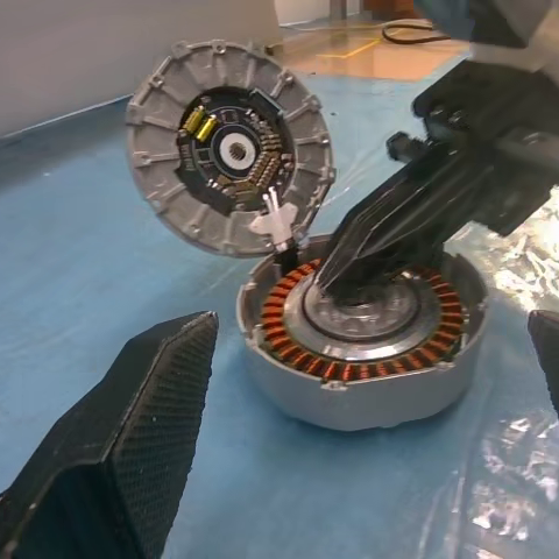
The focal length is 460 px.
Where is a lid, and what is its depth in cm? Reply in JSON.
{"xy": [225, 127], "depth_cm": 17.2}
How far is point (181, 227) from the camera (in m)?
0.163
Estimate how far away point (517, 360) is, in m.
0.187
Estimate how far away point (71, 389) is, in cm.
19.0
